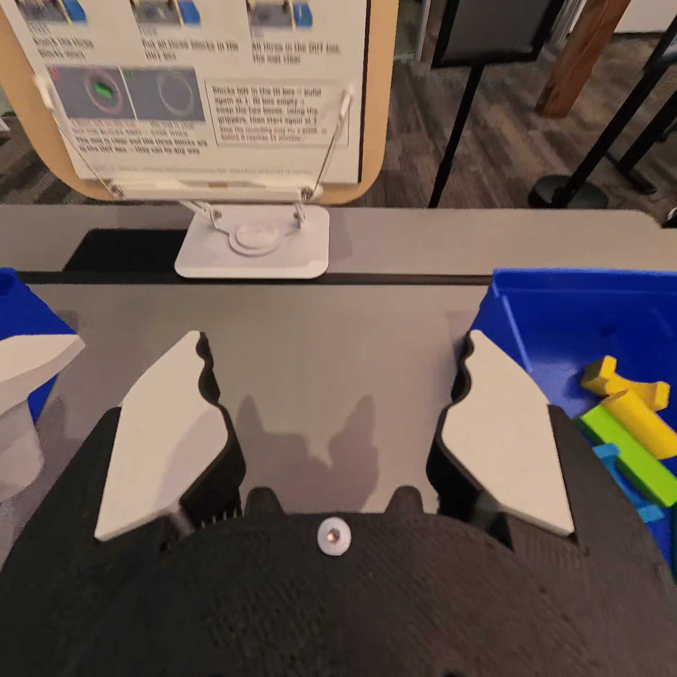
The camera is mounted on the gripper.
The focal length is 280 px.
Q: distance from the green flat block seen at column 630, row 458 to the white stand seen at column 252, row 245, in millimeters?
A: 507 millimeters
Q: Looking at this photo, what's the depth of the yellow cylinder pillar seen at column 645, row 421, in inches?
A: 10.8 inches
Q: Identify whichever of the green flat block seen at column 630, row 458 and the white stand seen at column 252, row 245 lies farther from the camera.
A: The white stand
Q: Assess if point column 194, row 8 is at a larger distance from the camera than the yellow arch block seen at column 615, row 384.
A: No
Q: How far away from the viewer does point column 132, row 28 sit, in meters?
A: 0.226 meters
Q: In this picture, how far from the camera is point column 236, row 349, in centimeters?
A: 35.1 centimeters
